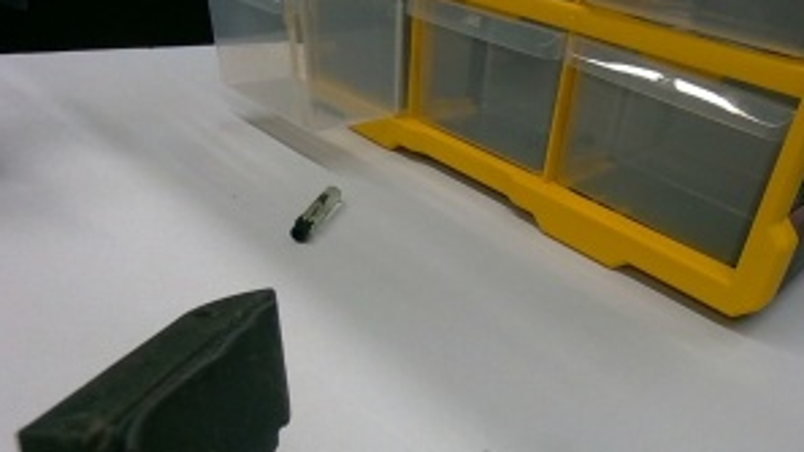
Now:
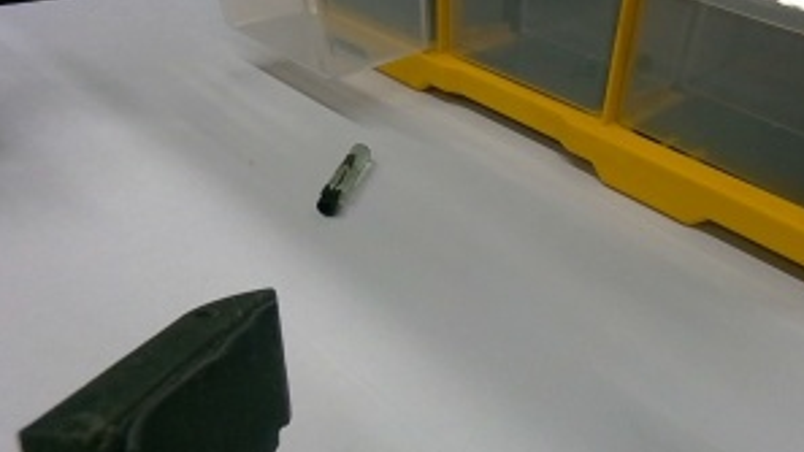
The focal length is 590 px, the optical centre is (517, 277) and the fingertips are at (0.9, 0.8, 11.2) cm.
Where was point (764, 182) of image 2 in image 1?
[674, 233]
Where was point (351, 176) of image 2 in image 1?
[322, 211]
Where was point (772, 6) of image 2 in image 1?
[669, 90]
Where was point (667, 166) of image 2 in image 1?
[594, 216]
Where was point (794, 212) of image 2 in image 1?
[694, 257]
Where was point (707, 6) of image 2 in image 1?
[625, 90]
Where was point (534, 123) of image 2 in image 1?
[486, 179]
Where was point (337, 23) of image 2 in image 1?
[320, 88]
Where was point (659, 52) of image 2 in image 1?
[597, 131]
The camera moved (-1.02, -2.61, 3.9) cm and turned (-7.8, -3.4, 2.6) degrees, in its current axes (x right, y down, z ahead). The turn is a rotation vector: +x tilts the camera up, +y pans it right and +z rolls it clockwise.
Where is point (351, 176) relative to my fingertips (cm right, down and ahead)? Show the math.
In image 1: (322, 211)
Lens distortion: small
Corrected for the turn = (322, 211) rotated by (7.8, 3.4, -2.6) degrees = (351, 138)
Disparity in y = 138 - 176 = -38 px
Pixels from centre = 138 - 277 = -139 px
Depth = (focal length · move down - pixels from centre · move ahead) / disparity = (590 · (-2.61) - (-139) · 3.9) / (-38) = (-1539.9 - (-542.1)) / (-38) = -997.8 / (-38) = 26.3 cm
Right of the camera = (x - centre x) · depth / focal length = (351 - 517) · 26.3 / 590 = -7.4 cm
Down from the camera = (y - centre y) · depth / focal length = (176 - 277) · 26.3 / 590 = -4.5 cm
From the fingertips = (right, down, depth) - fingertips = (-7.4, -4.5, 26.3) - (0.9, 0.8, 11.2) = (-8.3, -5.3, 15.1) cm
Between the fingers? no
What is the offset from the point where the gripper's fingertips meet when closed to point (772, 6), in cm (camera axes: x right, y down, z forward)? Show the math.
In image 1: (669, 90)
Lens distortion: small
Corrected for the turn = (669, 90) rotated by (7.8, 3.4, -2.6) degrees = (706, -15)
Disparity in x = 706 - 772 = -66 px
Pixels from centre = 706 - 517 = 189 px
Depth = (focal length · move right - pixels from centre · move ahead) / disparity = (590 · (-1.02) - 189 · 3.9) / (-66) = (-601.8 - 737.1) / (-66) = -1338.9 / (-66) = 20.3 cm
Right of the camera = (x - centre x) · depth / focal length = (772 - 517) · 20.3 / 590 = 8.8 cm
Down from the camera = (y - centre y) · depth / focal length = (6 - 277) · 20.3 / 590 = -9.3 cm
From the fingertips = (right, down, depth) - fingertips = (8.8, -9.3, 20.3) - (0.9, 0.8, 11.2) = (7.9, -10.1, 9.1) cm
Between the fingers? no
